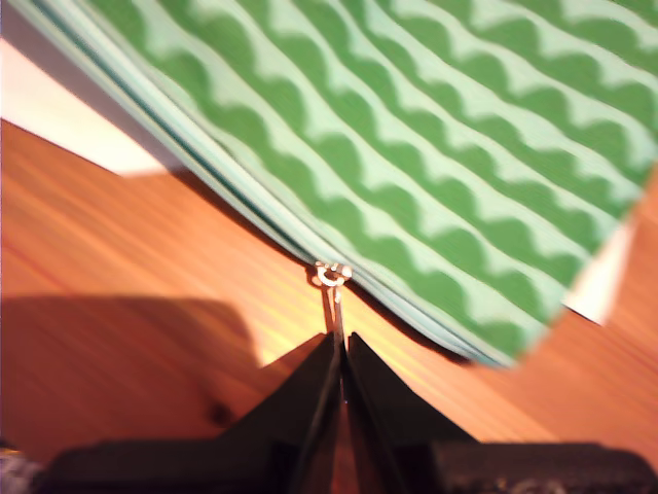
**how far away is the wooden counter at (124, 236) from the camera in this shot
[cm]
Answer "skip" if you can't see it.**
13.7 centimetres.

